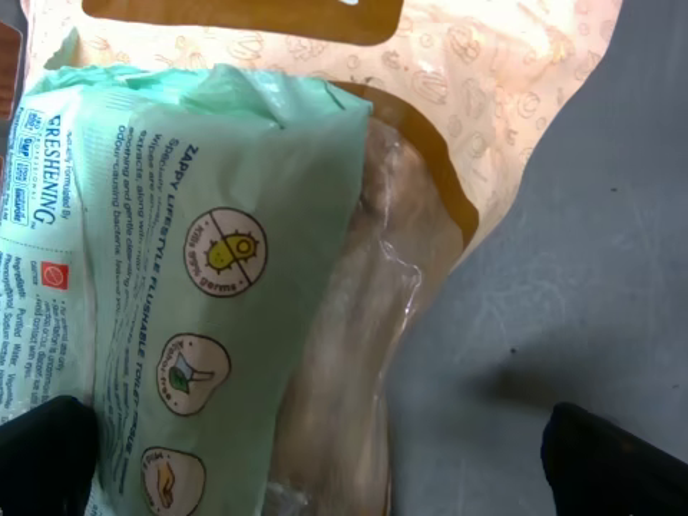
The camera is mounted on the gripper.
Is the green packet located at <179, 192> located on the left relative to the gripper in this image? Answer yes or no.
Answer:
Yes.
